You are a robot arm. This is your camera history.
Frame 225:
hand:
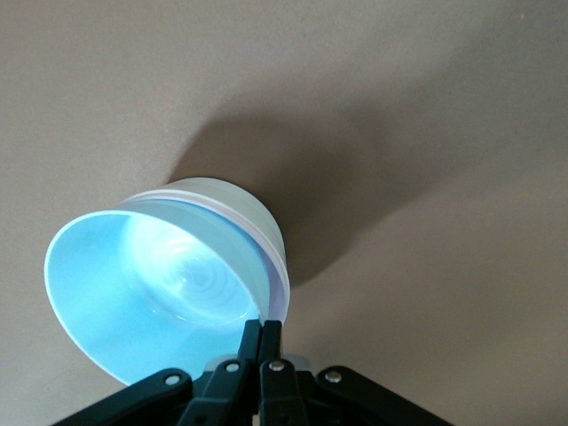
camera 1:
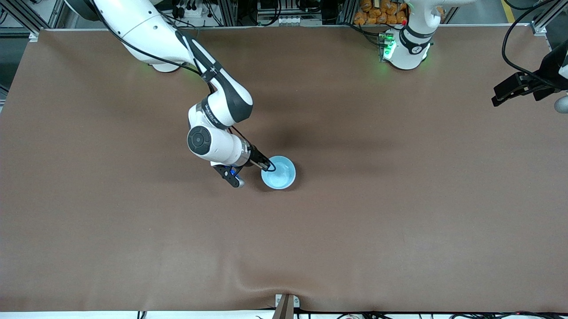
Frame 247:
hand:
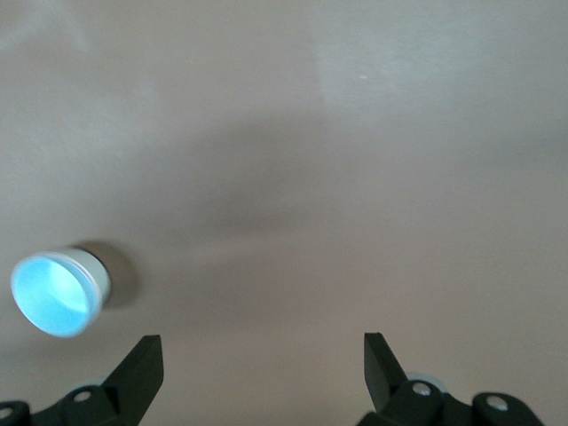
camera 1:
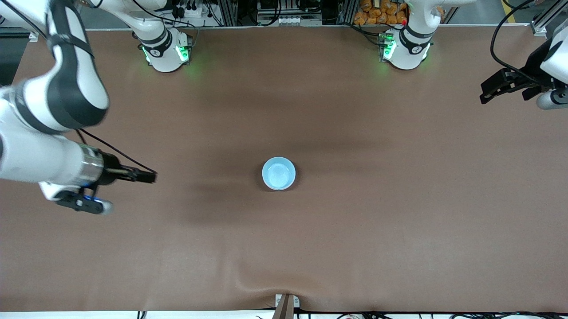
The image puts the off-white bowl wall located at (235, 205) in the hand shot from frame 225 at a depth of 7.2in.
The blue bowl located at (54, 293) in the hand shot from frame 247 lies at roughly 20.3in from the camera.
